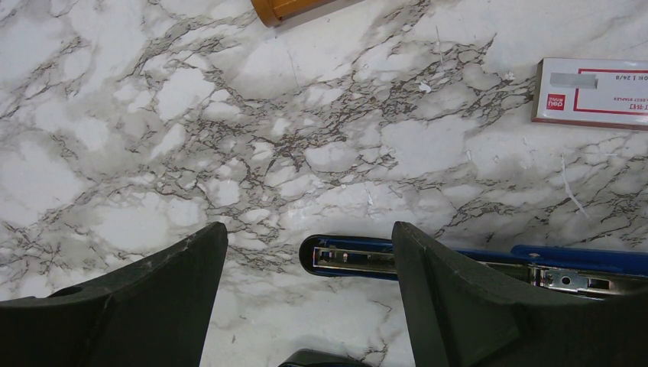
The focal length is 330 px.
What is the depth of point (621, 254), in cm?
19.7
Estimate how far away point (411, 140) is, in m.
0.24
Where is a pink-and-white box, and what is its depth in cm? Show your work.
Location: (590, 91)
Endpoints: (589, 125), (592, 59)
Size in the image = √((592 − 589)² + (125 − 59)²) = 66 px
True size ≈ 4.0 cm
Depth = focal length × true size ÷ size in the image = 330 × 4.0 ÷ 66 = 20.0 cm
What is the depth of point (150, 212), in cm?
28.7
